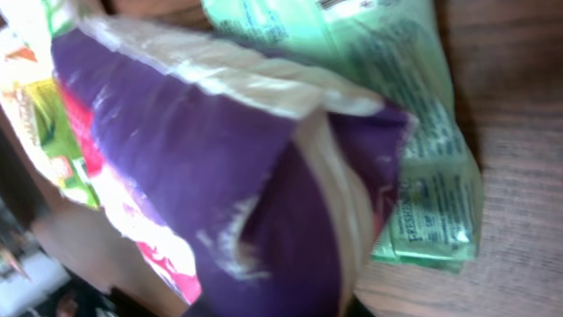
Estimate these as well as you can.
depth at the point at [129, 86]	0.081 metres
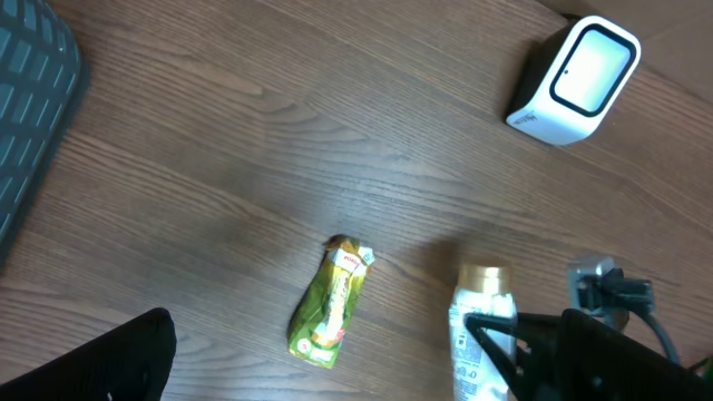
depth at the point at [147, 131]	0.382 metres
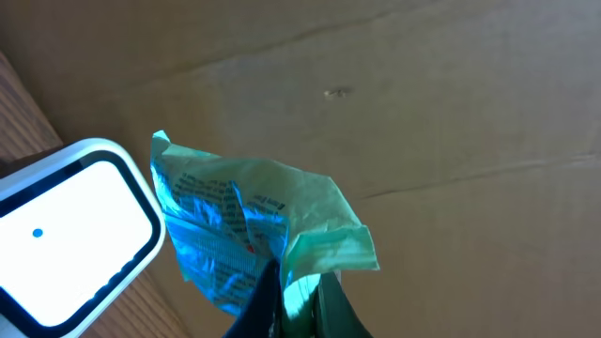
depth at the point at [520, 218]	0.274 metres
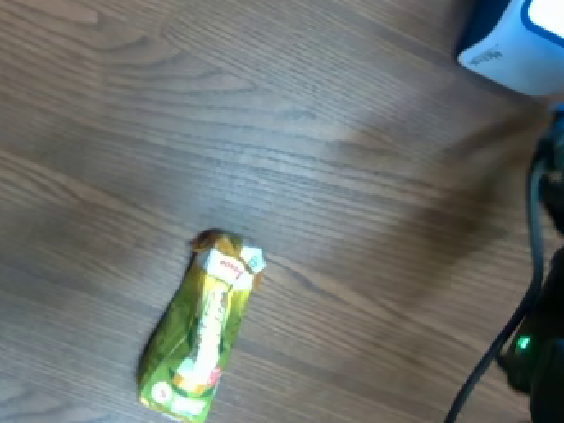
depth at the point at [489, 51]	0.425 metres
